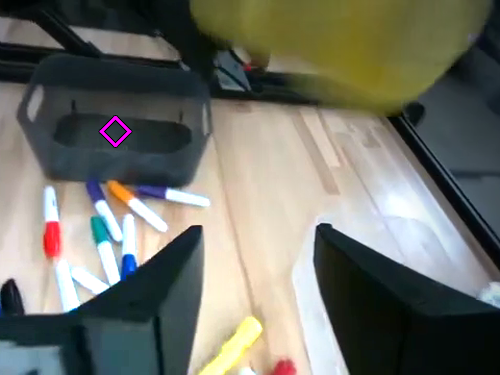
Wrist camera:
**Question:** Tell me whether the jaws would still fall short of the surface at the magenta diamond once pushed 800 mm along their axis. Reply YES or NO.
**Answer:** NO.

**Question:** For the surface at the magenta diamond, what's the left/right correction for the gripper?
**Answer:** 168 mm left.

